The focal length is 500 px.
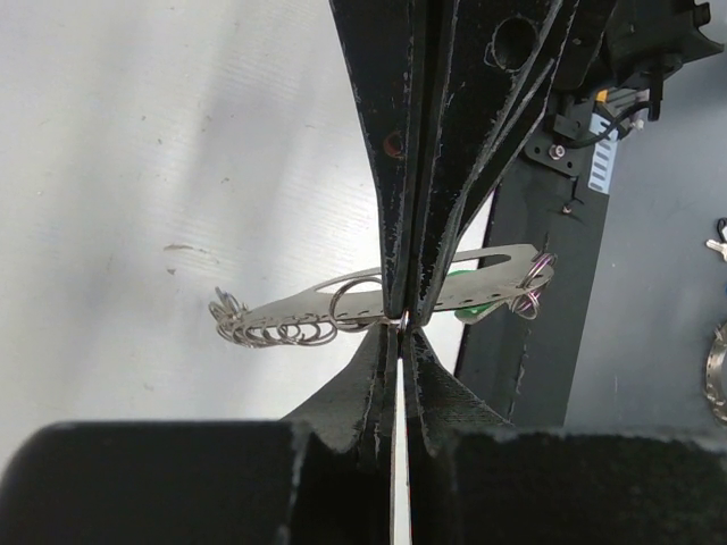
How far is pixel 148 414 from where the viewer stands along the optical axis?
337 millimetres

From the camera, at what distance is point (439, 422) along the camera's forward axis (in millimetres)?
76

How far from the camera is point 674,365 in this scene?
515 millimetres

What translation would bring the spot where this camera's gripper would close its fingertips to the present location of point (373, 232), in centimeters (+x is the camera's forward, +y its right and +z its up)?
(23.9, -0.3, 5.1)

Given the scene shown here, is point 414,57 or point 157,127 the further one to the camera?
point 157,127

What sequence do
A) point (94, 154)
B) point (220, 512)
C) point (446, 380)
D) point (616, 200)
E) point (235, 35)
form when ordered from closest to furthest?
1. point (220, 512)
2. point (446, 380)
3. point (94, 154)
4. point (235, 35)
5. point (616, 200)

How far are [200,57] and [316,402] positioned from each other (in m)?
0.321

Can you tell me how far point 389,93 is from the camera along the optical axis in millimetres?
105

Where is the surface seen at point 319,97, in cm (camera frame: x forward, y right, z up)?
(37.1, -3.2, 13.0)

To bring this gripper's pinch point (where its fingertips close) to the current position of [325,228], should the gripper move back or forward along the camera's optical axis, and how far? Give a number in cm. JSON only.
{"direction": "forward", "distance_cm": 22.6}

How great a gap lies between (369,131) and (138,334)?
0.277 metres

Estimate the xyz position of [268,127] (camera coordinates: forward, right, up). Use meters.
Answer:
(0.359, -0.067, 0.103)

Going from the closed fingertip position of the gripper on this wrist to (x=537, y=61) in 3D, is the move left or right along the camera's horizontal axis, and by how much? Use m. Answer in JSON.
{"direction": "right", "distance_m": 0.034}

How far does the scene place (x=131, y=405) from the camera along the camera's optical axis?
33.4cm

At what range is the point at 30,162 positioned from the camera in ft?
1.023

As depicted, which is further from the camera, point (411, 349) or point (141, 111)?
point (141, 111)

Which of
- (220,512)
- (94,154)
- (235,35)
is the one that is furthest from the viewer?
(235,35)

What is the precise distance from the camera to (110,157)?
0.326 m

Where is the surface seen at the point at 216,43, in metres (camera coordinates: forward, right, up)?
(0.345, -0.099, 0.156)

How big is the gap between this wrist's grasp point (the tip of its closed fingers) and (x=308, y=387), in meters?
0.240

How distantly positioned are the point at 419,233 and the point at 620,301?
0.439 meters

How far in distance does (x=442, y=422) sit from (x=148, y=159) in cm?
31.4

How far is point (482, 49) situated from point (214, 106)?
29.1 centimetres

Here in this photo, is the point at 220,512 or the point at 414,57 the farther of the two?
the point at 414,57

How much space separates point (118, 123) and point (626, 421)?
0.525 m

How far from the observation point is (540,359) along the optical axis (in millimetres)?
448

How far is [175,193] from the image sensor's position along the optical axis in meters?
0.339
